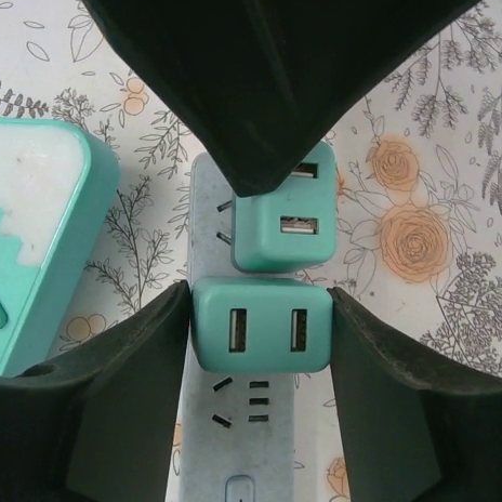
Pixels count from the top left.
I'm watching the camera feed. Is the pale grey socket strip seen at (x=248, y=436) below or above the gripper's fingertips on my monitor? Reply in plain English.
In the photo, the pale grey socket strip seen at (x=248, y=436) is below the gripper's fingertips.
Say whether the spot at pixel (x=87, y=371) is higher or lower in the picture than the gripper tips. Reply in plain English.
The spot at pixel (x=87, y=371) is lower in the picture.
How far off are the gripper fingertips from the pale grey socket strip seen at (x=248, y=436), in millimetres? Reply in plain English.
About 52 mm from the pale grey socket strip seen at (x=248, y=436).
